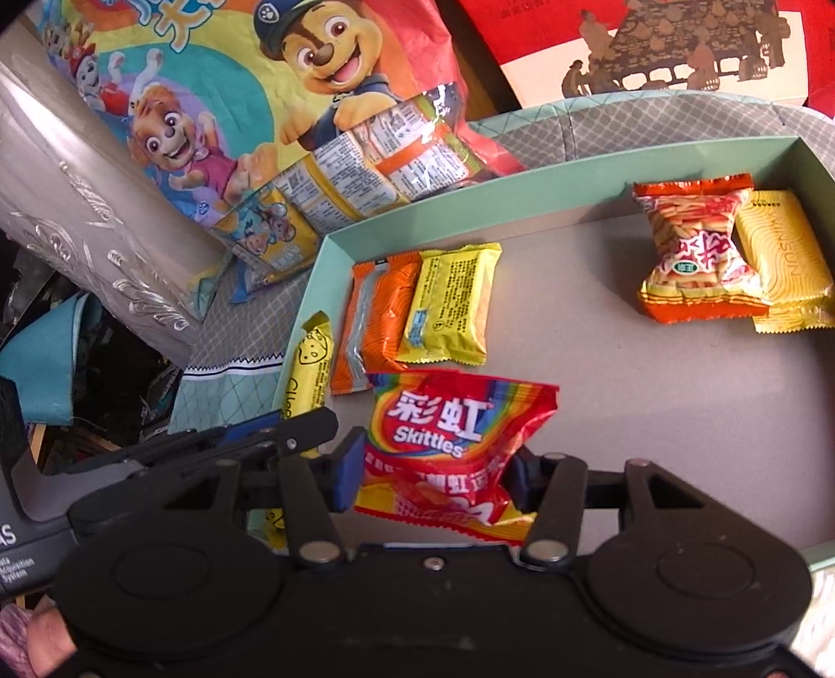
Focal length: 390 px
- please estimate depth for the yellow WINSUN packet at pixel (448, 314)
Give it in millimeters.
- 251 millimeters
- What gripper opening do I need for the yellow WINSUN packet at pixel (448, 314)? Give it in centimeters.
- 5.3 centimeters
